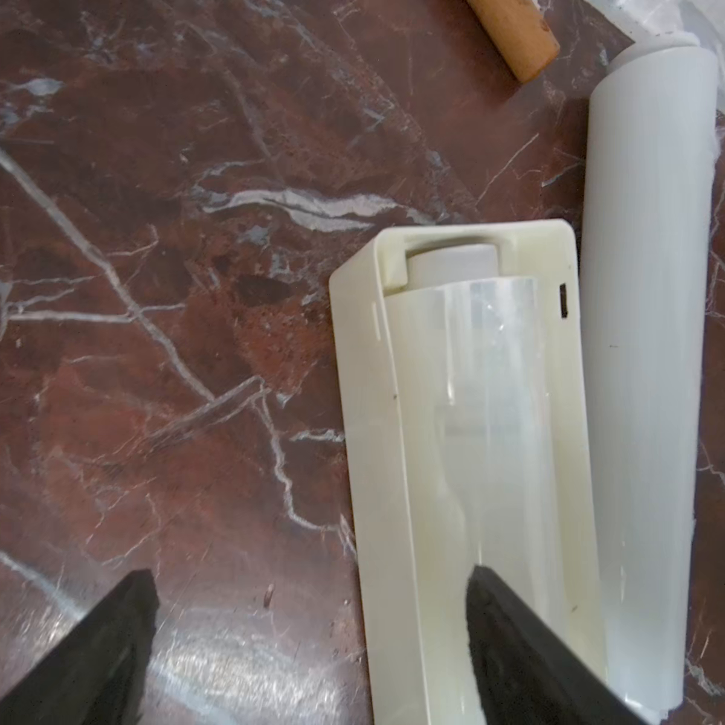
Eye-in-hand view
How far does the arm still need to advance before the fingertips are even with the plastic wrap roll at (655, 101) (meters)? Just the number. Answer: 0.180
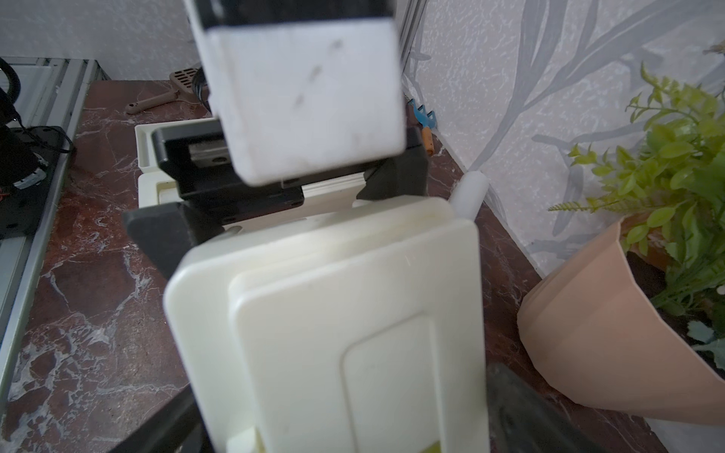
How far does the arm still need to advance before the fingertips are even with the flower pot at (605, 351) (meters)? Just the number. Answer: 0.121
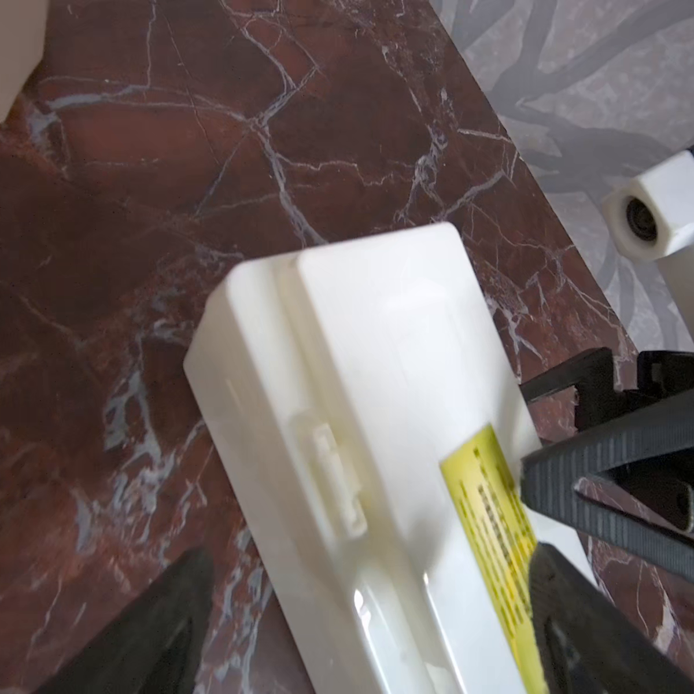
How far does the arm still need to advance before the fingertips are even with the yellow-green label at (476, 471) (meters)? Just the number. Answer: 0.036
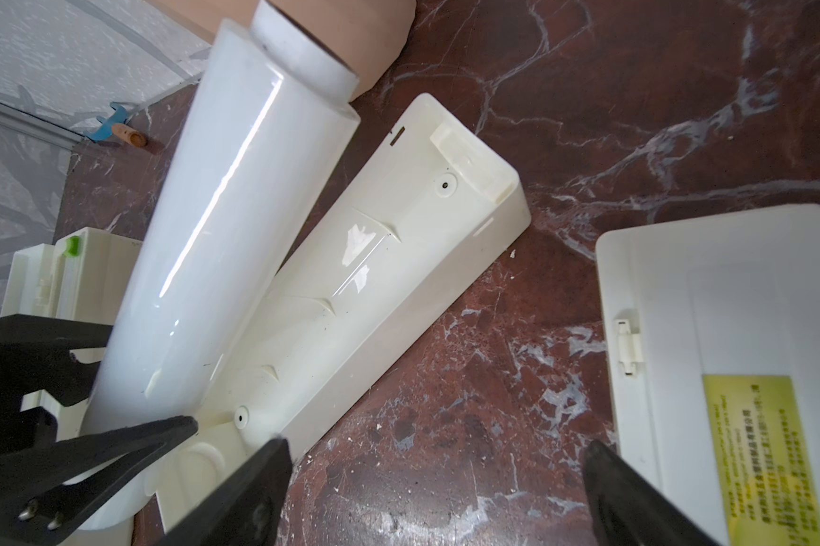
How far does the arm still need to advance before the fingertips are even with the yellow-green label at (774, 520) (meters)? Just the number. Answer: 0.012
